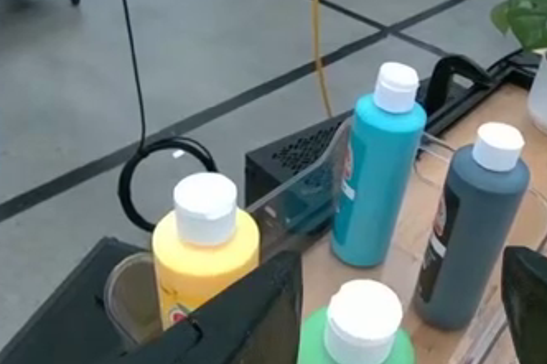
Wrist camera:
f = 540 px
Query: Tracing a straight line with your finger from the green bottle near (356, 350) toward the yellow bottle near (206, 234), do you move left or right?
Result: left
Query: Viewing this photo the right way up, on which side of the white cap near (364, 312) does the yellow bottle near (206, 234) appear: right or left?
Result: left
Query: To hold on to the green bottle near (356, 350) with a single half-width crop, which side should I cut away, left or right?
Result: left
